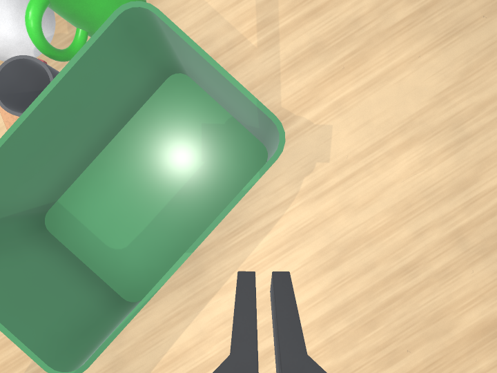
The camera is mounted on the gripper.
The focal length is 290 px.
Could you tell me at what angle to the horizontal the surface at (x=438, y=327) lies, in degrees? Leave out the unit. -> 0
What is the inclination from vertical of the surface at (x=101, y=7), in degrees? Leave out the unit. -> 3
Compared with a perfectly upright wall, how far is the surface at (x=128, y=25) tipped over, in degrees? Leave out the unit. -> 0
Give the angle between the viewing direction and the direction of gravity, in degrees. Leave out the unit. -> 1
